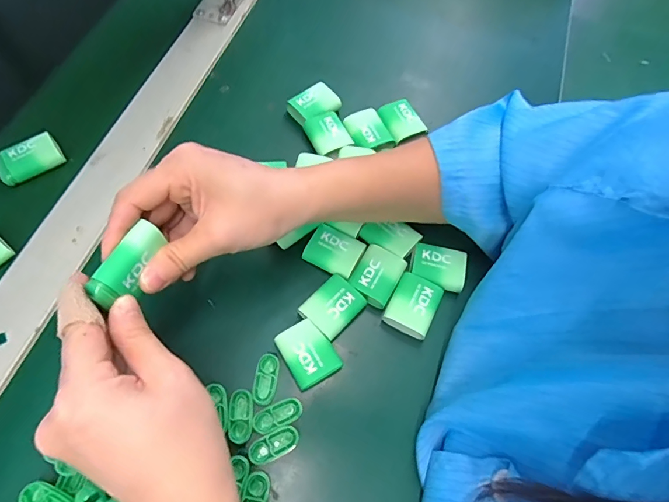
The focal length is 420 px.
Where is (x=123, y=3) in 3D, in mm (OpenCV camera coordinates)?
(-231, -271, 459)

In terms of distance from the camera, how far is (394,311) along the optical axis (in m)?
0.315

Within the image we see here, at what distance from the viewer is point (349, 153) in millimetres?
377

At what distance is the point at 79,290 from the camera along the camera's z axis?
0.213m

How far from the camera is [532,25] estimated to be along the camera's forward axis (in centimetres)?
49.4

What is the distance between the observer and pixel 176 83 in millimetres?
411

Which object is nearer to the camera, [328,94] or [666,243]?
[666,243]

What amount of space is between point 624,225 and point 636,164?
31 millimetres

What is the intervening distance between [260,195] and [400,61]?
0.927ft

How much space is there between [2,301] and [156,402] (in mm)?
207

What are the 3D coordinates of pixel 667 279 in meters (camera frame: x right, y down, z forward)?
(0.154, 0.013, 0.194)

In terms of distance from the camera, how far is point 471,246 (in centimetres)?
33.7

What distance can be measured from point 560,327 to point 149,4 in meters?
0.518

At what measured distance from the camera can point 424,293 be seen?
32.1cm

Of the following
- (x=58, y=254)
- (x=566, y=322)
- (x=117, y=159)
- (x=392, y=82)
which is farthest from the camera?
(x=392, y=82)

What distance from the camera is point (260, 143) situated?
1.317 feet

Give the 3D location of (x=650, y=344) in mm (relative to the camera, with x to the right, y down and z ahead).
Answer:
(151, 45, 201)

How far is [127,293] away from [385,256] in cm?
18.6

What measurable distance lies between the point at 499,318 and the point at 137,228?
0.221 meters

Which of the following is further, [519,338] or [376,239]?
[376,239]

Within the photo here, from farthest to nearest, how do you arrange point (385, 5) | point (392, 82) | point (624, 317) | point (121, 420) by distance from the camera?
point (385, 5)
point (392, 82)
point (624, 317)
point (121, 420)

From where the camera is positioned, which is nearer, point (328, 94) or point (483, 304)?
point (483, 304)

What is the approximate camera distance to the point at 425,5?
19.70 inches
